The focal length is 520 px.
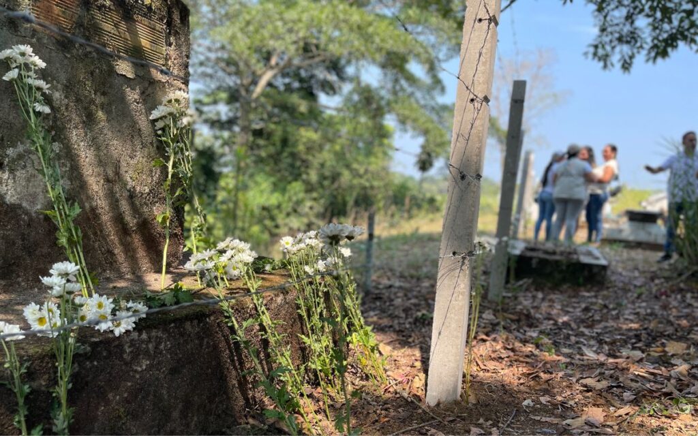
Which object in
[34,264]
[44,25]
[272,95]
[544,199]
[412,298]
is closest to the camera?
[44,25]

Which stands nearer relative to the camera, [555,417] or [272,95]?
[555,417]

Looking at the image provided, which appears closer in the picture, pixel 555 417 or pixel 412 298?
pixel 555 417

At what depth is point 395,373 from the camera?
127 inches

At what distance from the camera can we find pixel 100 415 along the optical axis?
1.93 m

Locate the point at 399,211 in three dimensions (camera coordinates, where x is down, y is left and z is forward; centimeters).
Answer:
(-19, -150, 1530)

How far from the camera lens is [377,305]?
5.26 meters

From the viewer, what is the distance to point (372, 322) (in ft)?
15.0

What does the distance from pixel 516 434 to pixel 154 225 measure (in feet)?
7.35

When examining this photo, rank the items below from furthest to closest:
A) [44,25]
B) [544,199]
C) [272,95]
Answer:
[272,95], [544,199], [44,25]

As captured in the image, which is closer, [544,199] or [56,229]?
[56,229]

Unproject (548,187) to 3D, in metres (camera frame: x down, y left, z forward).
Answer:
(-0.53, -3.49, 9.05)

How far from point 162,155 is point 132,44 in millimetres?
622

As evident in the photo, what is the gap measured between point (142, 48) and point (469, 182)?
194 cm

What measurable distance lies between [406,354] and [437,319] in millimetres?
972

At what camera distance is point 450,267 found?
265 centimetres

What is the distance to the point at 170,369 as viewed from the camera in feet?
7.05

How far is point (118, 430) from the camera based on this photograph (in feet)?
6.48

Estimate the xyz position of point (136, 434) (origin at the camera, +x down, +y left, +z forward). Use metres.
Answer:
(0.85, 0.83, 2.02)

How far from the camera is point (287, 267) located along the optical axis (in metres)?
3.18

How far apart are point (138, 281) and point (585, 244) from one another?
25.0ft

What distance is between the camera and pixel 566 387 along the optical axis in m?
3.02

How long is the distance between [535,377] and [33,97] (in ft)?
10.0
